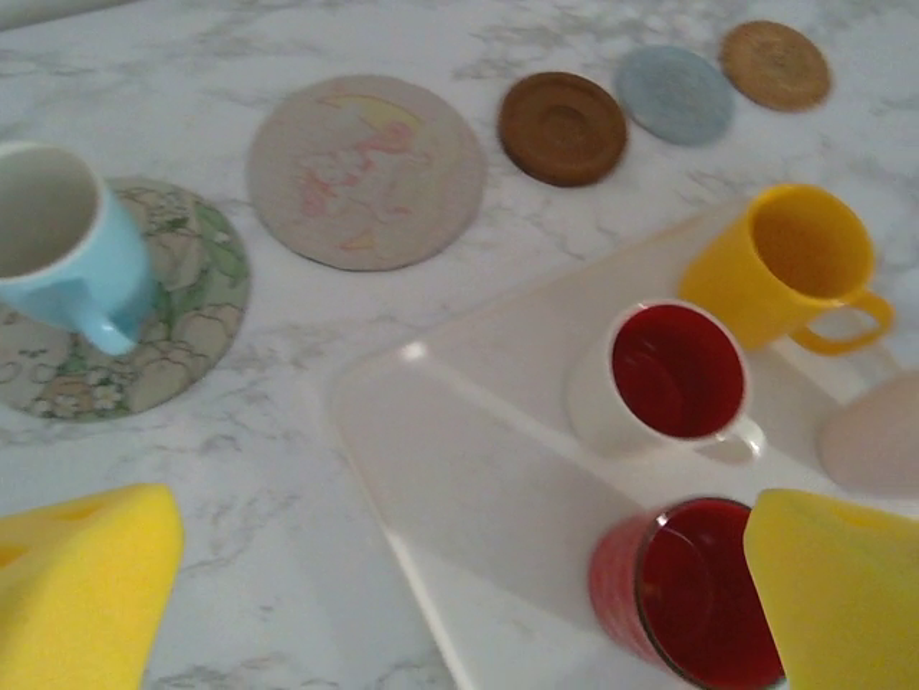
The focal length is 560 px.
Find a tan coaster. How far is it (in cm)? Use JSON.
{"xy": [774, 63], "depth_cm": 51.7}
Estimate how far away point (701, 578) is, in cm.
33.9
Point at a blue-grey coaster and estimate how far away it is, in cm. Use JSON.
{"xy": [675, 95], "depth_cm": 48.8}
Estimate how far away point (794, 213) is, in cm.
35.8
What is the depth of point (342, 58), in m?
0.468
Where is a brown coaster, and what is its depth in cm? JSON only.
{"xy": [562, 127], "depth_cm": 46.0}
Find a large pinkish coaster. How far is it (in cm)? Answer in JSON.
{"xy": [365, 173], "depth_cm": 42.8}
